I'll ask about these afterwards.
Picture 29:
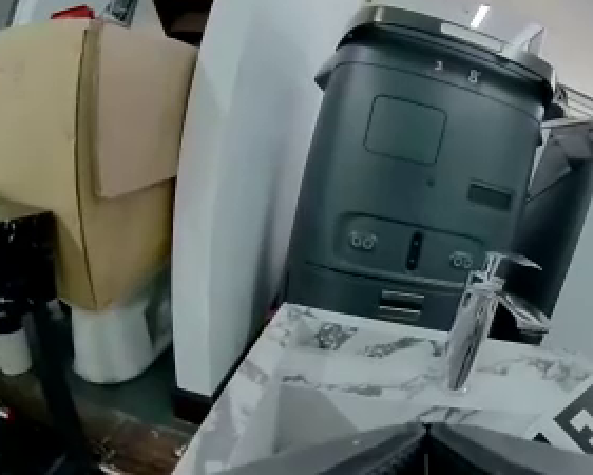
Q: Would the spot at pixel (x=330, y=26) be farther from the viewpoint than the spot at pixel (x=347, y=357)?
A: Yes
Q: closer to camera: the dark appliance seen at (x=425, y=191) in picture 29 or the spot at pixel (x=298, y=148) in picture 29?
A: The dark appliance seen at (x=425, y=191) in picture 29
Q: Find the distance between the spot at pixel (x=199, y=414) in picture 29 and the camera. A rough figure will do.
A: 0.78 m
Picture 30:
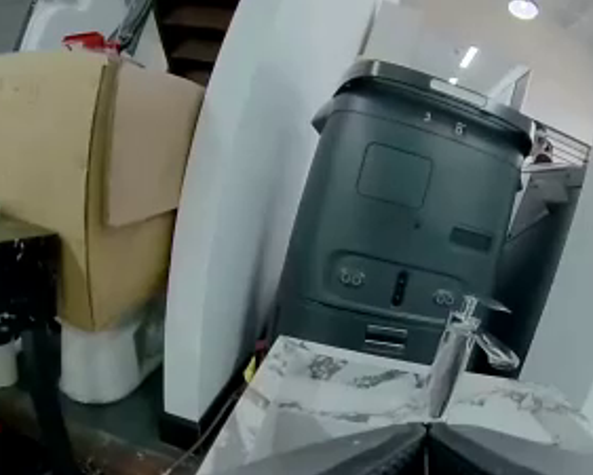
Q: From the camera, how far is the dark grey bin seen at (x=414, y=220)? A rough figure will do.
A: 0.69 m
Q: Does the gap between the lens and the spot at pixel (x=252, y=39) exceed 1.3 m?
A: No
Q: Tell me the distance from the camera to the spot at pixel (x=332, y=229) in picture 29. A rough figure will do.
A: 0.71 m
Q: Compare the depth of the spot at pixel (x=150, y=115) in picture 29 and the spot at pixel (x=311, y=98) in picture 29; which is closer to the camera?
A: The spot at pixel (x=150, y=115) in picture 29
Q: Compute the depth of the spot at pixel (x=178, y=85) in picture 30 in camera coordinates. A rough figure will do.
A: 0.61 m
